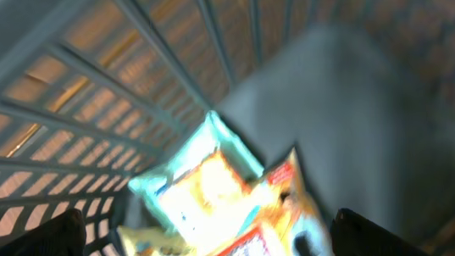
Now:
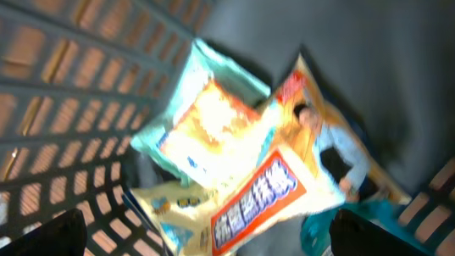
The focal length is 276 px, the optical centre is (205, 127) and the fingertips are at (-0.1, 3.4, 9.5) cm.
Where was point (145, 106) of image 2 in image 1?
[145, 152]
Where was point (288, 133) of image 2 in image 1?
[271, 214]
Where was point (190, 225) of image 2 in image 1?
out of view
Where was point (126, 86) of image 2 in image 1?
[137, 133]
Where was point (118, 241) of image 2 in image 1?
out of view
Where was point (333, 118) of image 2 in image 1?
[310, 210]
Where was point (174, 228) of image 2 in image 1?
out of view
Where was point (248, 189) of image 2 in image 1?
[227, 254]
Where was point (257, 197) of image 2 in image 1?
out of view
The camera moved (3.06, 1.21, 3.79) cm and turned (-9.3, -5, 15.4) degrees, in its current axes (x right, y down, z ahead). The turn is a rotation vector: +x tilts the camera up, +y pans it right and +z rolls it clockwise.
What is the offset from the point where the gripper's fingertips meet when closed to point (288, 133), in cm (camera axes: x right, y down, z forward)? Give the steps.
Same point in image 1: (271, 214)
Lens distortion: small
Without the rotation = (271, 214) rotated by (9.3, 5, -15.4) degrees = (309, 145)
Parallax in x = 309 − 288 = 21 px
Pixels from centre = 309 − 205 = 104 px
Depth = (focal length × move right − pixels from centre × move ahead) / parallax = (276 × 3.06 − 104 × 3.79) / 21 = (844.56 − 394.16) / 21 = 450.4 / 21 = 21.4 cm
Right of the camera = (x − centre x) × depth / focal length = (288 − 205) × 21.4 / 276 = 6.4 cm
Down from the camera = (y − centre y) × depth / focal length = (133 − 127) × 21.4 / 276 = 0.5 cm
From the fingertips = (right, down, depth) − fingertips = (6.4, 0.5, 21.4) − (-0.1, 3.4, 9.5) = (6.5, -2.9, 11.9) cm
Between the fingers? no
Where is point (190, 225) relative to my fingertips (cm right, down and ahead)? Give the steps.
Same point in image 1: out of view, so can't triangulate
Depth ≈ 22.6 cm
Right of the camera = (x − centre x) × depth / focal length = (190 − 205) × 22.6 / 276 = -1.2 cm
Down from the camera = (y − centre y) × depth / focal length = (225 − 127) × 22.6 / 276 = 8.0 cm
From the fingertips = (right, down, depth) − fingertips = (-1.2, 8.0, 22.6) − (-0.1, 3.4, 9.5) = (-1.1, 4.6, 13.1) cm
Between the fingers? no
